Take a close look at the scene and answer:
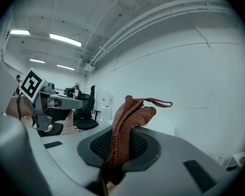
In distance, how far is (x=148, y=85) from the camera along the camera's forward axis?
1160 mm

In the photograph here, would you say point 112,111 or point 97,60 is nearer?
point 112,111

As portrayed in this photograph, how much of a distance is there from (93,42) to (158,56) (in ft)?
8.82

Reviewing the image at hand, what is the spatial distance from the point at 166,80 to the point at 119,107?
1.28 metres

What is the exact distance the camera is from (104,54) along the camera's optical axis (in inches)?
79.84

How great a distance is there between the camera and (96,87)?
3113 mm

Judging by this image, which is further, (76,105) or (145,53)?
(145,53)

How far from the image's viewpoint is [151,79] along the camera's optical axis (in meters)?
1.11

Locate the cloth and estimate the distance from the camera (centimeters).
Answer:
(127,123), 8.5 centimeters

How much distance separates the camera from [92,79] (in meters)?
3.79

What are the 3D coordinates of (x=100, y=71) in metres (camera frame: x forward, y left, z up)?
(2.992, 1.154, 1.349)

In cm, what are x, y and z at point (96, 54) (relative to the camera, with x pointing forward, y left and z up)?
(208.4, 106.3, 173.8)

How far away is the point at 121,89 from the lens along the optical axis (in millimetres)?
1697

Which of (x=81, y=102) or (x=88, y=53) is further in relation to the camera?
(x=88, y=53)

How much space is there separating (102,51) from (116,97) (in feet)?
6.02

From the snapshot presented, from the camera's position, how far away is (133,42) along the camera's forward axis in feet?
5.05

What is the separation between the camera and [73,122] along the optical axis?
1.23m

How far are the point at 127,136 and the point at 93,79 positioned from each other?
13.764 feet
